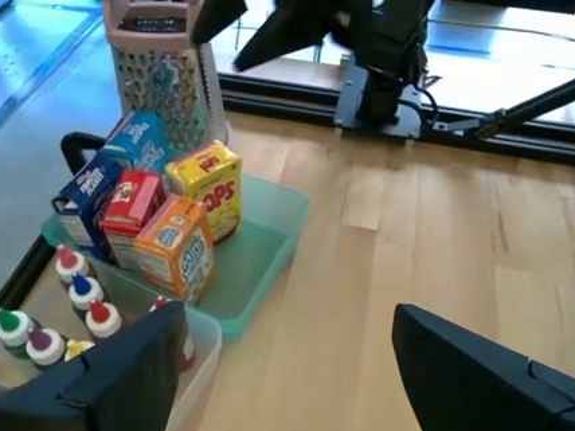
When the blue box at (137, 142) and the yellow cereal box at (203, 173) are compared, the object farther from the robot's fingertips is the blue box.
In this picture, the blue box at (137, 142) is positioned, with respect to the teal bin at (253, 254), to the left.
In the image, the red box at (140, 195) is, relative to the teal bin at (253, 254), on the left.
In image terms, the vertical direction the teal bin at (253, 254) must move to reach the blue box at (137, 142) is up.
